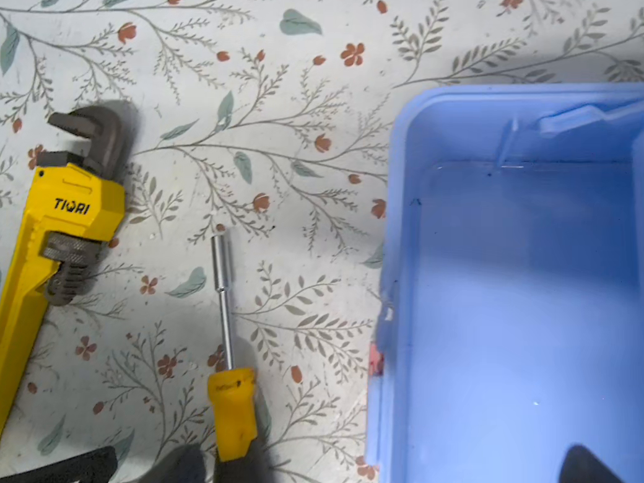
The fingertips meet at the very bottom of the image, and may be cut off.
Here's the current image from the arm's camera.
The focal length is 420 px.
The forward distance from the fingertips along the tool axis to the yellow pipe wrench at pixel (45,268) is 16.1 cm.
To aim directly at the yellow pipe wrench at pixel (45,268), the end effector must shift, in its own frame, down.
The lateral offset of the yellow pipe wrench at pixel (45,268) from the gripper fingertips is 20.4 cm to the left.
